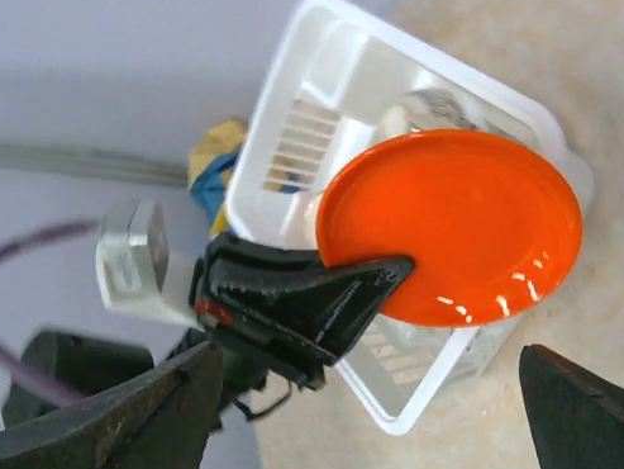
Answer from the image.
side offset the orange plate near (470, 204) (centimetres): 5.2 to the right
end effector to the orange plate near (470, 204) axial (centimetres): 12.8
